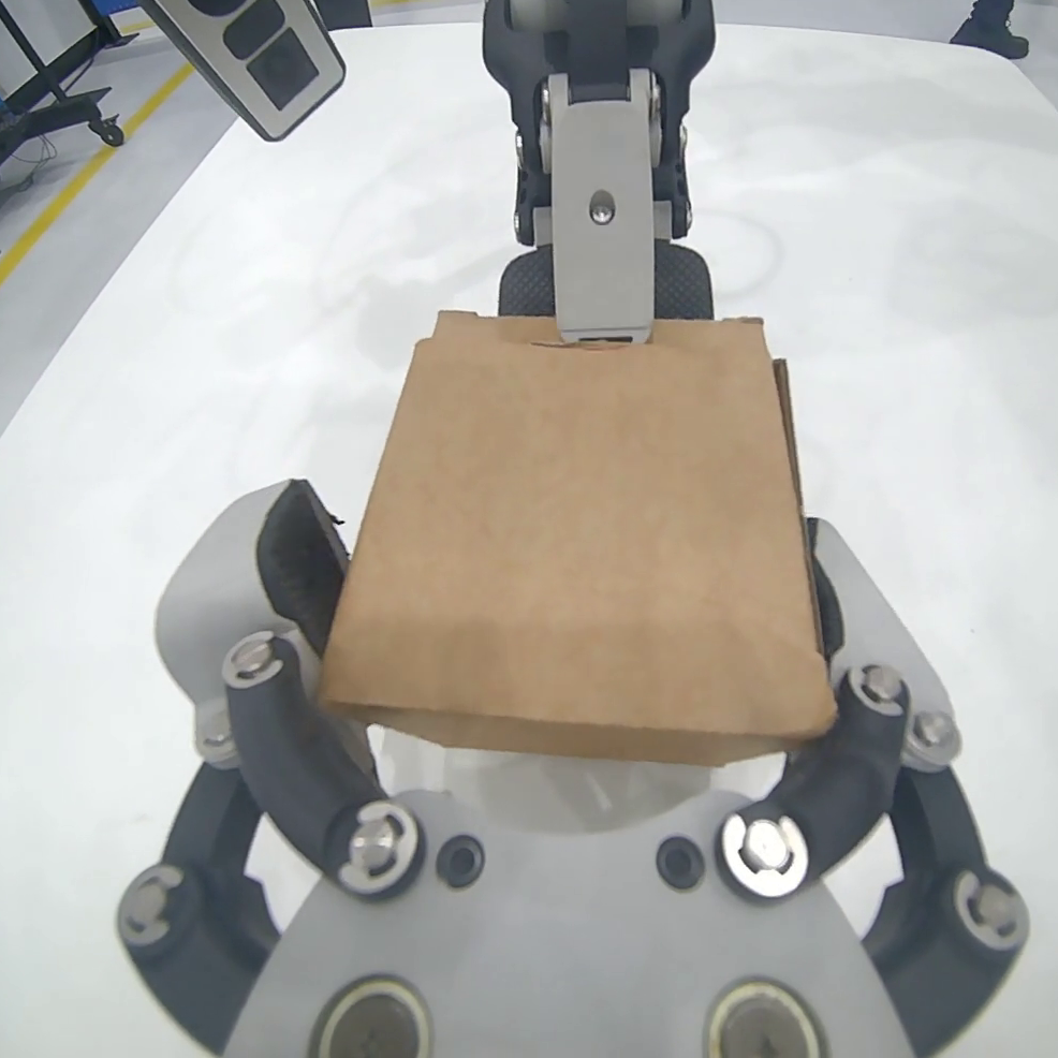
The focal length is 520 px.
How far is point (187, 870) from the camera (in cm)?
6.4
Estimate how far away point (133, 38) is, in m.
2.336
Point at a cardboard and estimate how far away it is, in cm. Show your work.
Pixel: (582, 560)
Edge pixels: (359, 532), (807, 544)
Apparent size = sqrt((807 - 359)**2 + (544 - 532)**2) = 448 px
Actual size ~ 8.0 cm
Depth = focal length * actual size / apparent size = 520 * 8.0 / 448 = 9.3 cm
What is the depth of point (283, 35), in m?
0.126
